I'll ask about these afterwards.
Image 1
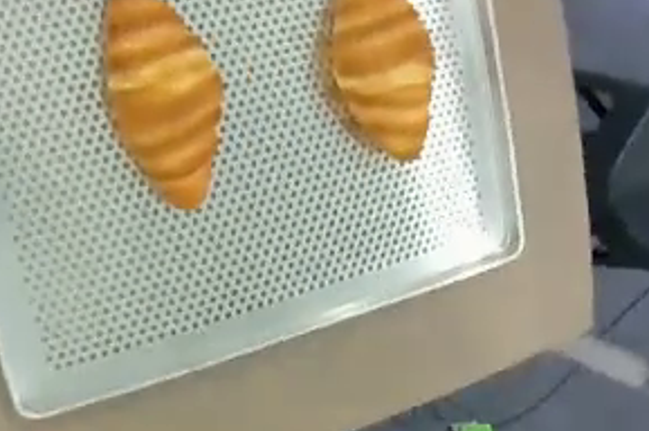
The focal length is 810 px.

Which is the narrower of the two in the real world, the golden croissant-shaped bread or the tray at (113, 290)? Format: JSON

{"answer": "golden croissant-shaped bread"}

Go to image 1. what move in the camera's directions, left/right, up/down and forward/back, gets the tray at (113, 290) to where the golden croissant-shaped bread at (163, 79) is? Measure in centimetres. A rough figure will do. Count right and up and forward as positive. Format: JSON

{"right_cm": 4, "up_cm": 13, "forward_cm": -6}

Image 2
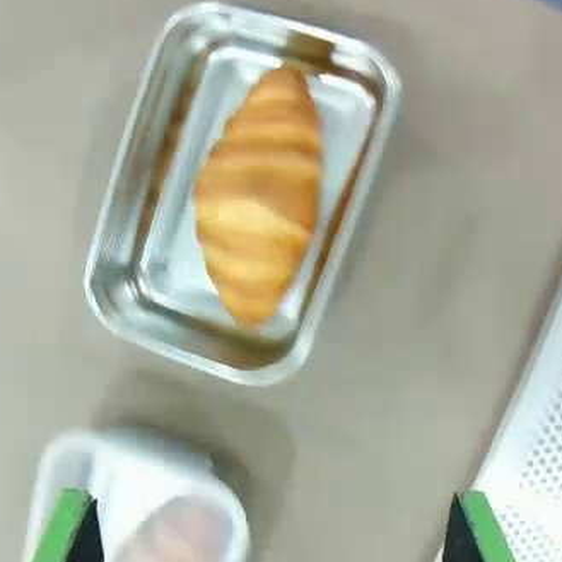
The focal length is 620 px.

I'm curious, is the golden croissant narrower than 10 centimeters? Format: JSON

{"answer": true}

